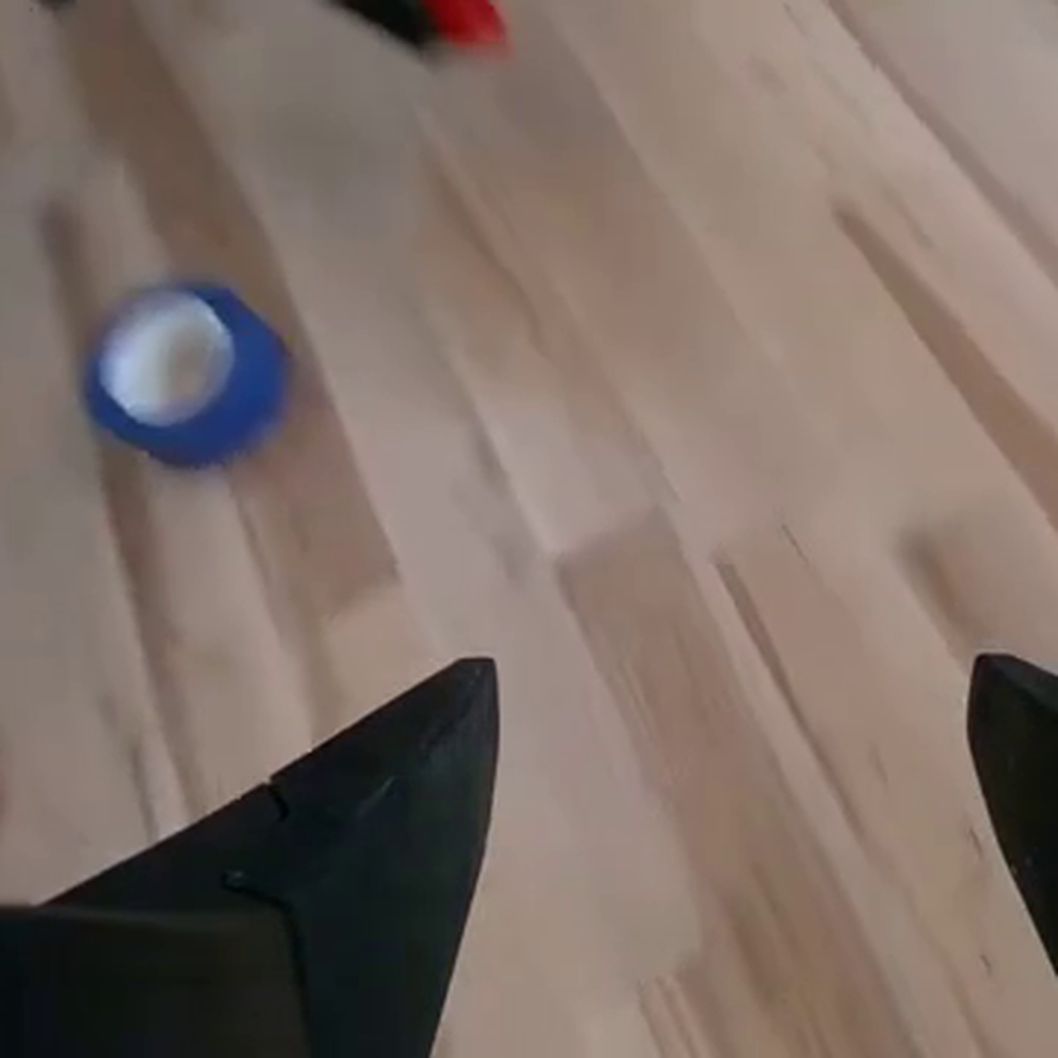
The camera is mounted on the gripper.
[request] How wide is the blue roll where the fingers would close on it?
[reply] About 2.6 in across.
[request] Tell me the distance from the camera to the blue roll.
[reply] Depth: 13.4 in.
